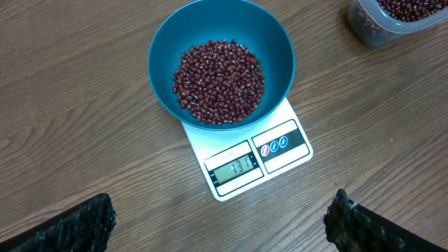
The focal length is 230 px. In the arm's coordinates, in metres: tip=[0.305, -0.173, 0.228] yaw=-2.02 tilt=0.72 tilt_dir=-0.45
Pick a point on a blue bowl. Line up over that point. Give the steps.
Blue bowl: at (211, 19)
Going straight down, the gripper lands at: (223, 194)
Offset right in the image: about -0.017 m
Offset up in the image: about 0.225 m
Image right, in the arm's axes = (cos(yaw), sin(yaw)) = (cos(-2.02), sin(-2.02)) = (-0.434, -0.901)
Image up, in the arm's axes = (-sin(yaw), cos(yaw)) = (0.901, -0.434)
Move = offset right * image right + offset up * image up = -0.017 * (-0.434, -0.901) + 0.225 * (0.901, -0.434) = (0.210, -0.082) m
Goal = tip + move = (0.305, -0.173) + (0.210, -0.082) = (0.515, -0.255) m
Length of the move = sqrt(0.210^2 + (-0.082)^2) = 0.225 m
Lined up before the move (within 0.02 m)? 0.225 >= 0.02, so no
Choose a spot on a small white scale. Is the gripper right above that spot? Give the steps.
Small white scale: at (245, 155)
Going straight down, the gripper lands at: (223, 194)
Offset right in the image: about 0.030 m
Offset up in the image: about 0.052 m
Image right, in the arm's axes = (cos(yaw), sin(yaw)) = (cos(-2.02), sin(-2.02)) = (-0.434, -0.901)
Image up, in the arm's axes = (-sin(yaw), cos(yaw)) = (0.901, -0.434)
Move = offset right * image right + offset up * image up = 0.030 * (-0.434, -0.901) + 0.052 * (0.901, -0.434) = (0.034, -0.050) m
Goal = tip + move = (0.305, -0.173) + (0.034, -0.050) = (0.339, -0.223) m
Length of the move = sqrt(0.034^2 + (-0.050)^2) = 0.060 m
Lined up (within 0.02 m)? 0.060 >= 0.02, so no
